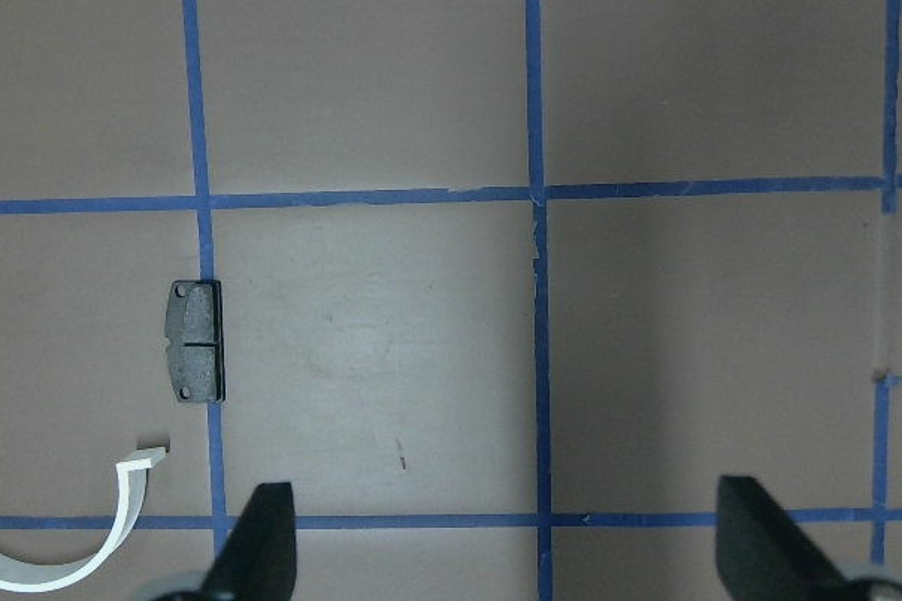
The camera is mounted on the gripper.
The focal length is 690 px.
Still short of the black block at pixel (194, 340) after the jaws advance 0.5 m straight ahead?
no
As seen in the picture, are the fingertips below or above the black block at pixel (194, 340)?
below
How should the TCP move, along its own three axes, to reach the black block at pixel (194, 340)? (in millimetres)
197 mm to the left, then 49 mm down, then 334 mm forward
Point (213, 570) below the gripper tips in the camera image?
yes
